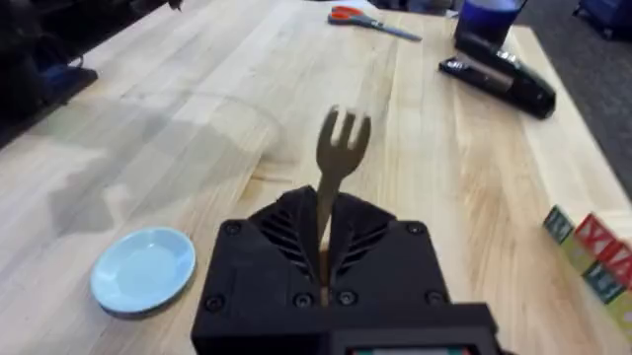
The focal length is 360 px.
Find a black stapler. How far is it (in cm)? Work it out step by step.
Pixel: (484, 65)
Edges: (459, 53), (555, 99)
Span in the image = √((555 − 459)² + (99 − 53)²) = 106 px
Actual span ≈ 15.7 cm
Distance from the camera = focal length × actual span ÷ span in the image = 360 × 15.7 ÷ 106 = 53.3 cm
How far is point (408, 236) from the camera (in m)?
0.139
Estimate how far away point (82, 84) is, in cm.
50.7
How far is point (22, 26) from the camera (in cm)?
39.2
